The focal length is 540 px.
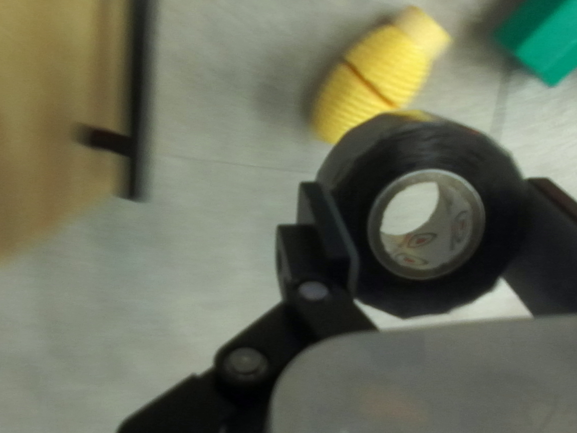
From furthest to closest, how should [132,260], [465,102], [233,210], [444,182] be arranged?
[132,260] → [233,210] → [465,102] → [444,182]

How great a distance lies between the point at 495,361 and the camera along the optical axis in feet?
0.263

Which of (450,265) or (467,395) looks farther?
(450,265)

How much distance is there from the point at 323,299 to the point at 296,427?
0.138 ft

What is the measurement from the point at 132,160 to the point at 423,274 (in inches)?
5.99

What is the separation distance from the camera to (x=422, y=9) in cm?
27.8

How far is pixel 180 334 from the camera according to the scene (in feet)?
1.264

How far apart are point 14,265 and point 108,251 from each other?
8.6 centimetres

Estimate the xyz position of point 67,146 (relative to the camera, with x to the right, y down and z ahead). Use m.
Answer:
(-0.103, -0.033, 0.242)

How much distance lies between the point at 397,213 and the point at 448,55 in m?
0.090

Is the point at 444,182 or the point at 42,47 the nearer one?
the point at 444,182

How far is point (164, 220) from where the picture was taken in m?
0.353

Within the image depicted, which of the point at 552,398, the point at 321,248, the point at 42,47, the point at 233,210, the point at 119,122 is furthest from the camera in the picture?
the point at 233,210

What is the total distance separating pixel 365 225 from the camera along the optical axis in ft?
0.509

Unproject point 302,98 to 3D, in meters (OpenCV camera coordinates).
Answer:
(0.007, -0.067, 0.306)

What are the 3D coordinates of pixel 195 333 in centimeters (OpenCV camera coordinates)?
(-6.6, 8.3, 38.2)

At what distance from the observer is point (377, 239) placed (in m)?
0.156

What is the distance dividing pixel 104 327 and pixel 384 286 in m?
0.299

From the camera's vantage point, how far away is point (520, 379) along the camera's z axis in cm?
7.7

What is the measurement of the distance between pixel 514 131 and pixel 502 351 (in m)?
0.235

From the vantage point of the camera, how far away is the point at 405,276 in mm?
157

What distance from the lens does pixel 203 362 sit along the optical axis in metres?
0.390

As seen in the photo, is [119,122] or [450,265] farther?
[119,122]
